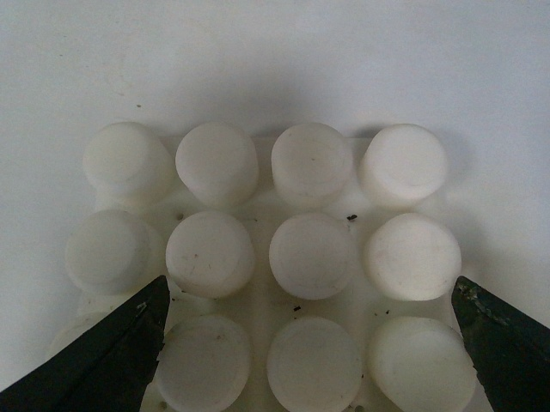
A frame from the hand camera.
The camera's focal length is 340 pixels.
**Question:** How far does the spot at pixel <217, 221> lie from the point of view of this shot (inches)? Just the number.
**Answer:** 3.9

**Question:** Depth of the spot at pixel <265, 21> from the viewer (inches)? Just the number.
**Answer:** 5.5

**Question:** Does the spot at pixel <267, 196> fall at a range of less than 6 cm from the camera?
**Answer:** nope

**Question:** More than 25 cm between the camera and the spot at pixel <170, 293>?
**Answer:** nope

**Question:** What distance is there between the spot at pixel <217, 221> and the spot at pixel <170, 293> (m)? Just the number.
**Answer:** 0.029

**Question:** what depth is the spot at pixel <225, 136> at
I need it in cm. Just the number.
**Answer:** 10.4

